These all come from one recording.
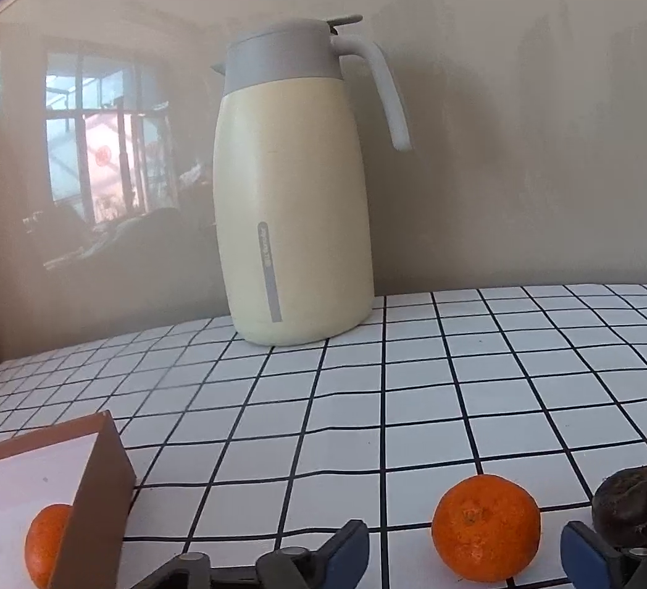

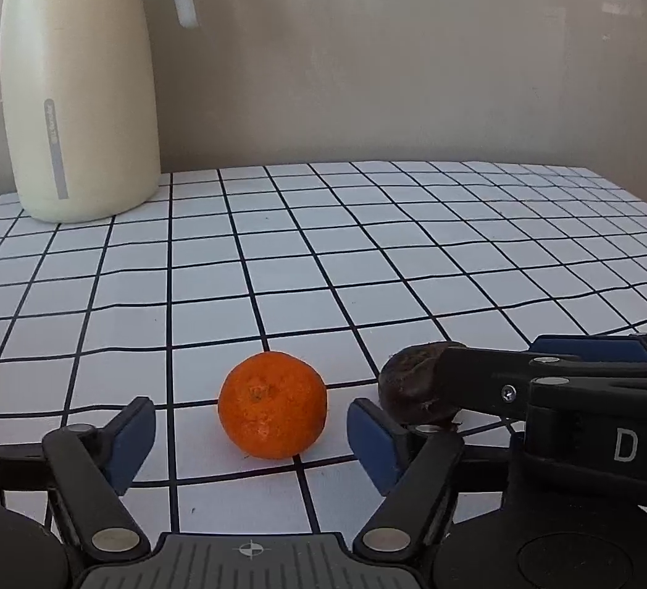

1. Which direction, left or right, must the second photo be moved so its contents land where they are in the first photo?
right
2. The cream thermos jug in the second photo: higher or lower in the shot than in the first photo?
higher
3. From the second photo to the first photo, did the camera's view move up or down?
up
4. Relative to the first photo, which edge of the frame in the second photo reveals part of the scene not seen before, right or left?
right
